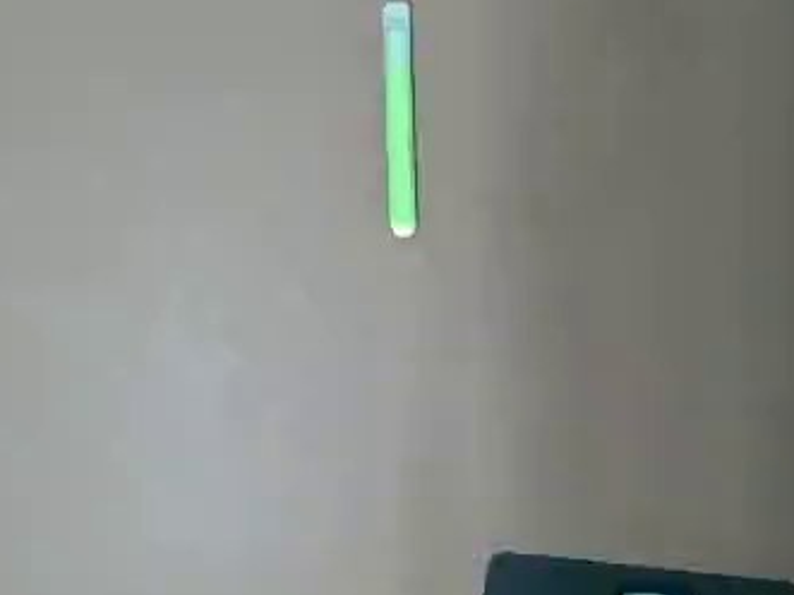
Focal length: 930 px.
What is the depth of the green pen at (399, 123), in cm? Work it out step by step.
Actual size: about 13.6 cm
Endpoints: (396, 0), (403, 235)
Size in pixels = sqrt((403 - 396)^2 + (235 - 0)^2) = 235 px
Distance = focal length * actual size / size in pixels = 930 * 13.6 / 235 = 53.8 cm
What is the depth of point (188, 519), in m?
0.595
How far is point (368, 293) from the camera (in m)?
0.569
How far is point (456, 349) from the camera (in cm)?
57.5
